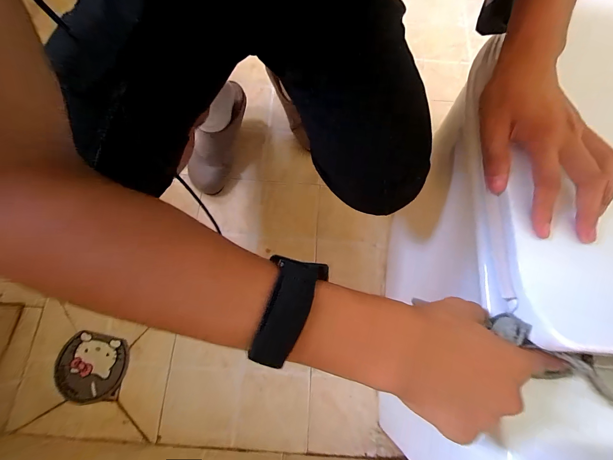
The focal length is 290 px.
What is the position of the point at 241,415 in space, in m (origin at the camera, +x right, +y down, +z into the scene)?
(-0.136, 0.388, 0.614)

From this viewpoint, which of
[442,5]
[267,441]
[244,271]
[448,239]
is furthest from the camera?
[442,5]

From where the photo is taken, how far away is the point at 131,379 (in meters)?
0.629

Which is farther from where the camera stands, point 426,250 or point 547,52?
point 426,250

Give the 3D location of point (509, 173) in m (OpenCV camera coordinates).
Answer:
(0.196, -0.055, 0.284)

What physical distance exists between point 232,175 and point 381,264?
1.451 feet

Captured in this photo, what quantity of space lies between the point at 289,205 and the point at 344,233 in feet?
0.516

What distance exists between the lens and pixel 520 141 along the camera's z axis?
0.906 ft

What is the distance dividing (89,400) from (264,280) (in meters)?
0.693

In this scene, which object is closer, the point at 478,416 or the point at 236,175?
the point at 478,416

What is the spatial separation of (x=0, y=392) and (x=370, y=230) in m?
0.888

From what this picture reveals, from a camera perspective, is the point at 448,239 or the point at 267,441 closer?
the point at 448,239

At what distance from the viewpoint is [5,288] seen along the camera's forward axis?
0.678 metres

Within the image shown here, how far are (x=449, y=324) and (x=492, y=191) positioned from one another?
0.515ft

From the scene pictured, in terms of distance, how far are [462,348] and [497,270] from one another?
11.1cm

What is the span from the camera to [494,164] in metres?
0.292

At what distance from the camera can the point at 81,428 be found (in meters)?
0.608

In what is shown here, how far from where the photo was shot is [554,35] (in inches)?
10.93

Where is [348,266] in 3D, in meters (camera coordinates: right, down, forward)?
(0.104, 0.090, 0.727)

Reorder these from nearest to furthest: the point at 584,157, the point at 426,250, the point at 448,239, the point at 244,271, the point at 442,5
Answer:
1. the point at 244,271
2. the point at 584,157
3. the point at 448,239
4. the point at 426,250
5. the point at 442,5

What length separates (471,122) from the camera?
0.344 m

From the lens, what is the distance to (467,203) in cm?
33.9

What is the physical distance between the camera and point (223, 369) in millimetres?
645
